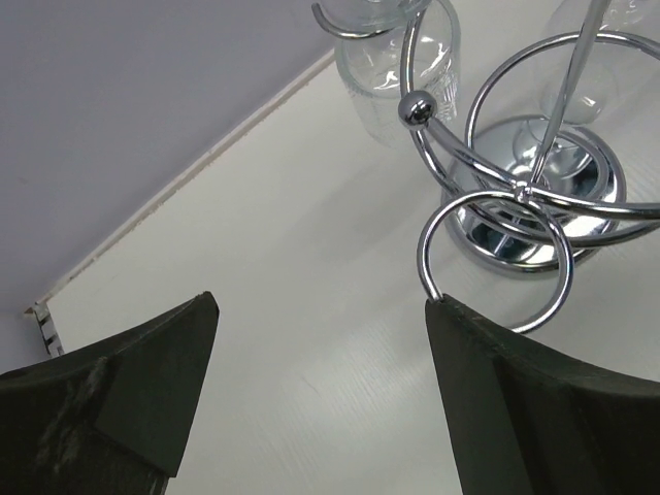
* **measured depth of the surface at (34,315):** 0.541 m.
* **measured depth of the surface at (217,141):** 0.479 m.
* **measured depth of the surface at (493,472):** 0.092 m.
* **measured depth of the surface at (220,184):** 0.468 m.
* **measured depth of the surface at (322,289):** 0.407 m.
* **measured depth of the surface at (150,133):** 0.419 m.
